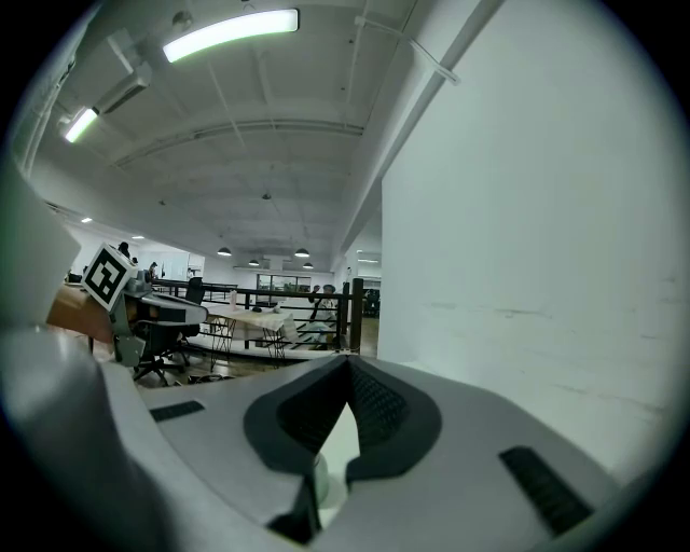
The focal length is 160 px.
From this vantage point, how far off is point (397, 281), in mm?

1032 mm.

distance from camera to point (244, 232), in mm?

5143 mm.

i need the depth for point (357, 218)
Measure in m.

2.369 m.

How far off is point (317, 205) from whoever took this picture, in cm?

468.5 cm.

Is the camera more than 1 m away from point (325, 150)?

Yes.

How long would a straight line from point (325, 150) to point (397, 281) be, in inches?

118.4 in.

